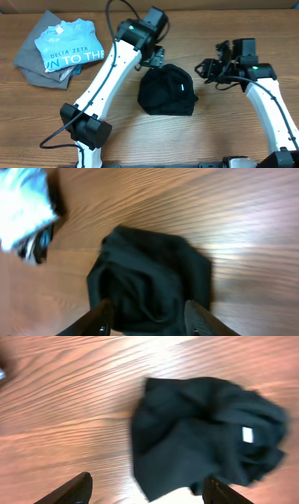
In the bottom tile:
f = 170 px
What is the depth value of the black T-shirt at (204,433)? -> 23.7 centimetres.
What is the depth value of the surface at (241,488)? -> 33.5 centimetres.
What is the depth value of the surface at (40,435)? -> 30.0 centimetres.
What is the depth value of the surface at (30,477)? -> 31.4 centimetres.
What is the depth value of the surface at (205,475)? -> 23.8 centimetres.
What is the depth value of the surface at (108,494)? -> 32.7 centimetres.
